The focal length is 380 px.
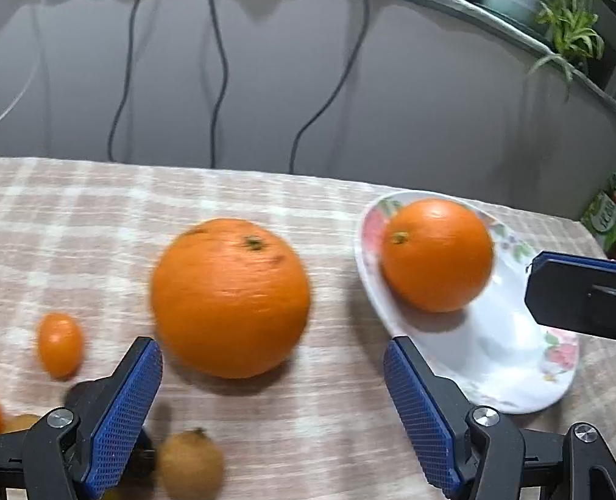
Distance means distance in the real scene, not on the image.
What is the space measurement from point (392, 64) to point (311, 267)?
0.328m

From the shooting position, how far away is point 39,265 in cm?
17.2

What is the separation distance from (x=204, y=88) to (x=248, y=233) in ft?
1.048

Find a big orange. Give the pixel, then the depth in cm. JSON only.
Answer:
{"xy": [229, 299], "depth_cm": 13.8}

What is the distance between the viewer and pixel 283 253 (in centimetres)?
16.2

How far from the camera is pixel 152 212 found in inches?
8.95

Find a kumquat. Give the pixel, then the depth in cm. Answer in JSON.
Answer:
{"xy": [60, 345], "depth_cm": 13.4}

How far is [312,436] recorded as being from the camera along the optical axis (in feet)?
0.520

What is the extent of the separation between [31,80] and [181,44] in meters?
0.195

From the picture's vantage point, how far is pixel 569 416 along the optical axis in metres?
0.199

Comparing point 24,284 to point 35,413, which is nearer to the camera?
point 35,413

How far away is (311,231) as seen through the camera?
26.1cm

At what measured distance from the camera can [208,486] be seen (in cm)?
11.3

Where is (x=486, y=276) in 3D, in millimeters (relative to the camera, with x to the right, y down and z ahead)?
(104, 16, 201)

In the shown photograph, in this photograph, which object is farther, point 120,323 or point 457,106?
point 457,106

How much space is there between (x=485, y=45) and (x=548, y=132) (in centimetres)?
23.9

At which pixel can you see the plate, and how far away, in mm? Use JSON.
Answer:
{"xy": [512, 363], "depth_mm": 210}

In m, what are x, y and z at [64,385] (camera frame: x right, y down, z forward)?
(-0.109, 0.063, 0.136)

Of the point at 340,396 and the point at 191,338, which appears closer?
the point at 191,338

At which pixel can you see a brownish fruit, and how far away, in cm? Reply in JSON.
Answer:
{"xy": [191, 466], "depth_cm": 11.3}

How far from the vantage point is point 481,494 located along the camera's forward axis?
5.4cm
